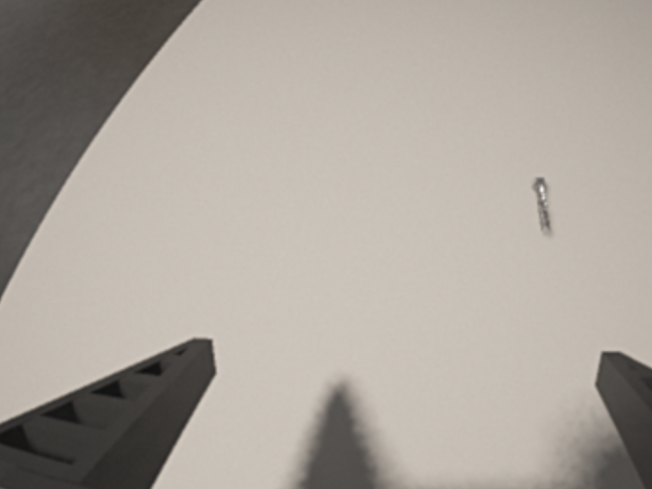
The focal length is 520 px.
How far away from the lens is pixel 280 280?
7.62 inches

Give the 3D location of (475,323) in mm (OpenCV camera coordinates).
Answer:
(51, 27, 171)

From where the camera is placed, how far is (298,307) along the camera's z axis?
18.5cm

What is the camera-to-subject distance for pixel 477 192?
8.22 inches

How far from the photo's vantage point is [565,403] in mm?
147

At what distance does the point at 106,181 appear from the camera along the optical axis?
0.803ft

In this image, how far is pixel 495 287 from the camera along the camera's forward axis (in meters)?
0.18

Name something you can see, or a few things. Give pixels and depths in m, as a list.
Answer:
- bolt (541,203): 0.194 m

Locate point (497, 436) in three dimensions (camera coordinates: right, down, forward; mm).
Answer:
(51, 59, 145)

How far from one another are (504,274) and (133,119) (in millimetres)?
216

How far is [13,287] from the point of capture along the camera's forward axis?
0.21 metres

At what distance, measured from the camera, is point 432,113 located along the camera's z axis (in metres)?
0.24
